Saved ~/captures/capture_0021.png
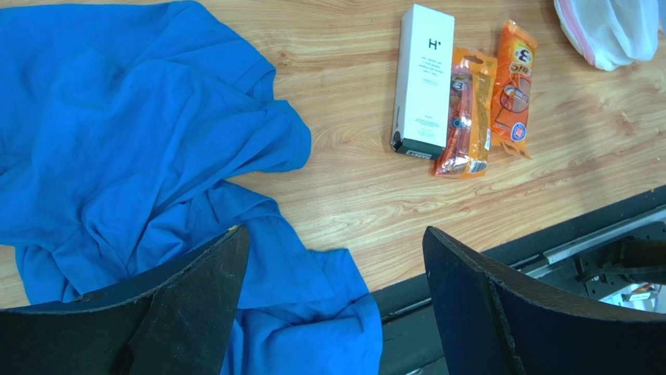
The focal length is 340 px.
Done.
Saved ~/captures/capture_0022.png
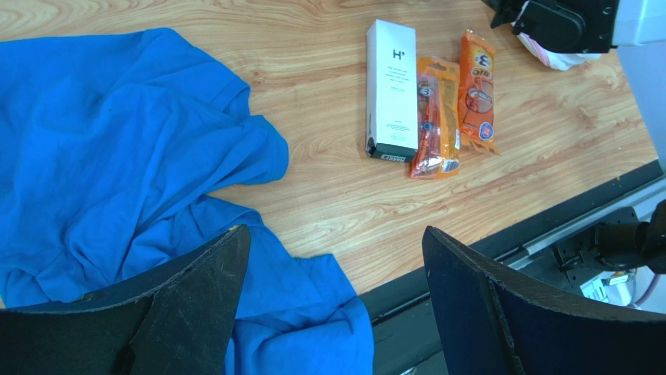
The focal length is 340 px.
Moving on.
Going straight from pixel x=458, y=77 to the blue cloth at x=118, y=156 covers 422 mm.
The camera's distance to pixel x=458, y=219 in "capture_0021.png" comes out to 424 mm.
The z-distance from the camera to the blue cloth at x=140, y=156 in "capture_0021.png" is 296 mm.
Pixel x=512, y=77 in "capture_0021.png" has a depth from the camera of 440 mm.
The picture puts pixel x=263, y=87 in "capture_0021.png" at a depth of 353 mm.
